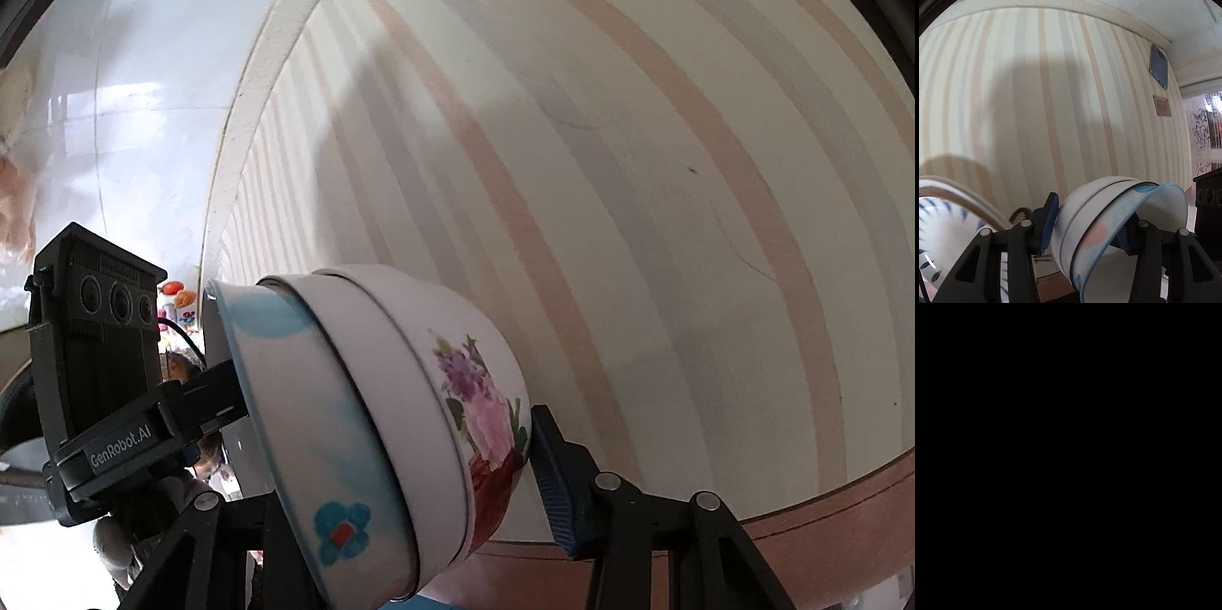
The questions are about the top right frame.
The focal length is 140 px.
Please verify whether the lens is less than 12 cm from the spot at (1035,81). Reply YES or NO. NO.
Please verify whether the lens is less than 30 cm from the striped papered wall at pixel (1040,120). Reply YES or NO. YES.
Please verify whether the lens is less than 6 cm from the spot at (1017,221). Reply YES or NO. NO.
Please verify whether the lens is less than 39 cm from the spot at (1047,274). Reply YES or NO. YES.
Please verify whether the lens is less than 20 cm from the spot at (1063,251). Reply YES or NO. YES.
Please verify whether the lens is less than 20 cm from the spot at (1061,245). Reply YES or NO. YES.
